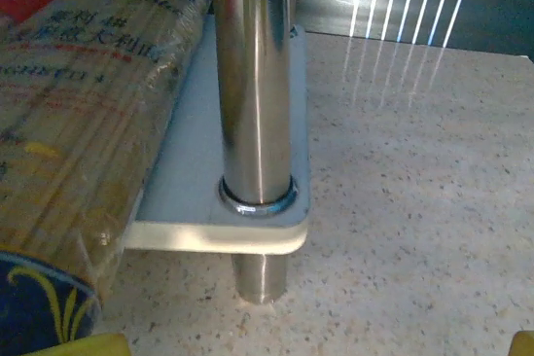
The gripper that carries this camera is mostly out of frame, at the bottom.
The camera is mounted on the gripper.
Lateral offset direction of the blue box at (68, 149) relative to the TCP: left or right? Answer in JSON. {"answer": "left"}
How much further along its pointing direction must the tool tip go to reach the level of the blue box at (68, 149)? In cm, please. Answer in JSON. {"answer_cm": 4.1}
